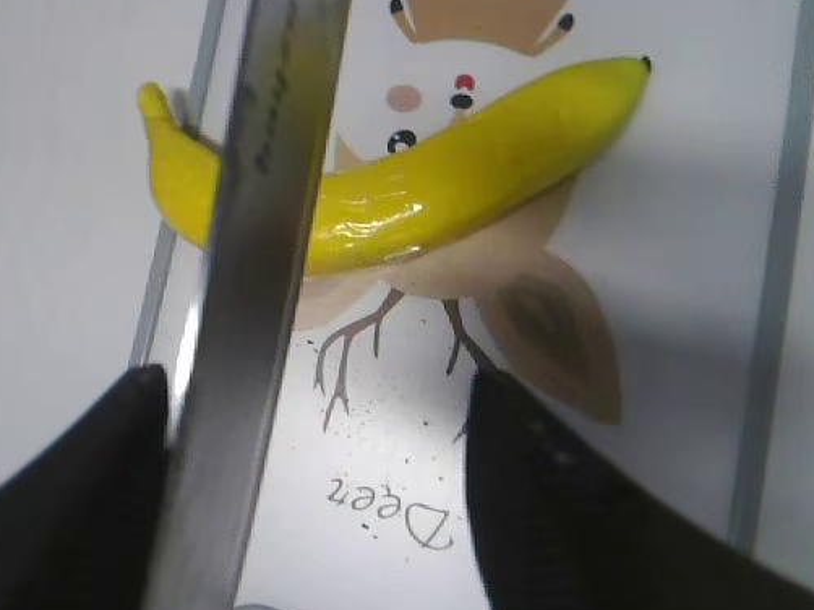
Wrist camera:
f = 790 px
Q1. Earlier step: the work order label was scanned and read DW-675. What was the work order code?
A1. DW-675

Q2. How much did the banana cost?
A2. Can't tell from the photo.

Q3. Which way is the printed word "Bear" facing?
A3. It says "Deer", and it's upside down.

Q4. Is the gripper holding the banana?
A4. No, the banana is lying beyond the dark gripper fingers.

Q5. In which direction and by how much should the end effector translate sideways to align with the banana seen at (462, 164), in m? No need to be exact. Answer in a sentence.
A5. It comes to 0.05 m to the right.

